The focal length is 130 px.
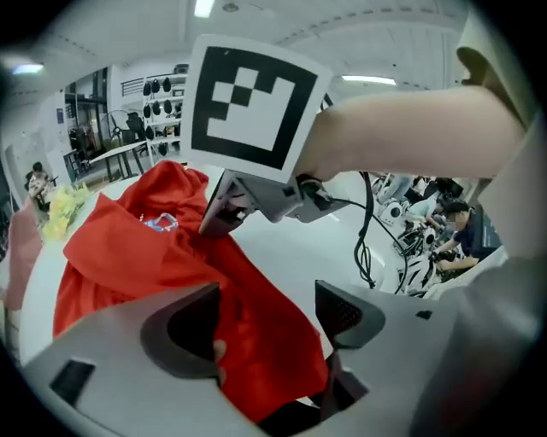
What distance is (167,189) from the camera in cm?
21.4

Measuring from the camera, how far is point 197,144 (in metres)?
0.072

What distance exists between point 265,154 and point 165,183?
0.254 m

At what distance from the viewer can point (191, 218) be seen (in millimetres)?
185

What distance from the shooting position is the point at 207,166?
1.284 feet

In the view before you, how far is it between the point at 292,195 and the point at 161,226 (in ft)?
0.735

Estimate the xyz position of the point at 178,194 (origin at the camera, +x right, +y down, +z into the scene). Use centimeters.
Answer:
(-17.8, -4.8, 21.5)

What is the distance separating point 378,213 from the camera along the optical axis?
2007 mm

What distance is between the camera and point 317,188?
12.0 centimetres

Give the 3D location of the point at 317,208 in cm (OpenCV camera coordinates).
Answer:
(5.0, -1.1, 13.3)

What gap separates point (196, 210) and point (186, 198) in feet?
0.110

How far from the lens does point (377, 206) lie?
92.94 inches

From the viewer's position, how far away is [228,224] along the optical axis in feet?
0.431

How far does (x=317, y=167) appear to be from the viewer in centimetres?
11.0

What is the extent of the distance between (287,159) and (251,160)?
24 millimetres

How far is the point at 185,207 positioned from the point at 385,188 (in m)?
3.837

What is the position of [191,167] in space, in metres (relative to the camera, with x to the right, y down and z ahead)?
(-0.248, -0.162, 0.354)
